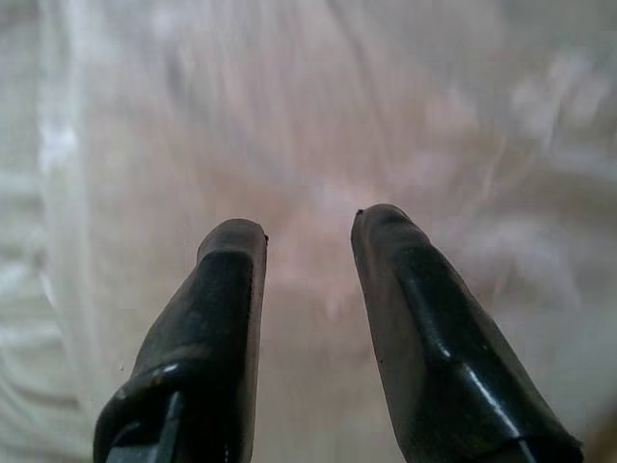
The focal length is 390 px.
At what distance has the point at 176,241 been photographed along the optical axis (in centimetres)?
16.7

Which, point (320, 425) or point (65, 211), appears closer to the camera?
point (320, 425)

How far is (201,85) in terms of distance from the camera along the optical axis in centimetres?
20.0

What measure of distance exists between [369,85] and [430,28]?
0.161ft

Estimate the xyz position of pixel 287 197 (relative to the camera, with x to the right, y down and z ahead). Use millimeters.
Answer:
(-9, -12, 168)

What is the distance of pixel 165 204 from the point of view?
0.176 metres

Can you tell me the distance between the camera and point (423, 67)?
0.193 metres

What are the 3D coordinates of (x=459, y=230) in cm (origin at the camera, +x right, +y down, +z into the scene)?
(6.3, 0.2, 16.4)

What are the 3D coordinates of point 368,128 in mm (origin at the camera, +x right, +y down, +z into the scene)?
(28, -45, 181)

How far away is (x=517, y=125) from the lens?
0.580ft

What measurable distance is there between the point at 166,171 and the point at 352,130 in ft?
0.293

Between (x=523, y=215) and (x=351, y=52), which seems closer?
(x=523, y=215)

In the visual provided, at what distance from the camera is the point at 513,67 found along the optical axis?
18.8 centimetres

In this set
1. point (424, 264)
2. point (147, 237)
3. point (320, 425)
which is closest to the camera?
point (424, 264)

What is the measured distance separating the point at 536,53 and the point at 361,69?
86 millimetres

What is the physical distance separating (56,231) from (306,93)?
5.33 inches

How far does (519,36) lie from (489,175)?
0.081 meters

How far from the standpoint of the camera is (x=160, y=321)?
2.42 inches

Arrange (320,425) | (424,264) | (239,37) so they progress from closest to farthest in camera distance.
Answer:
(424,264)
(320,425)
(239,37)

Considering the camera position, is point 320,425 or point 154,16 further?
point 154,16

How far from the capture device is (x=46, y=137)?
0.671 ft

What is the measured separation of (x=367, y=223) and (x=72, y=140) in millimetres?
180

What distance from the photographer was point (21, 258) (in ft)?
0.588
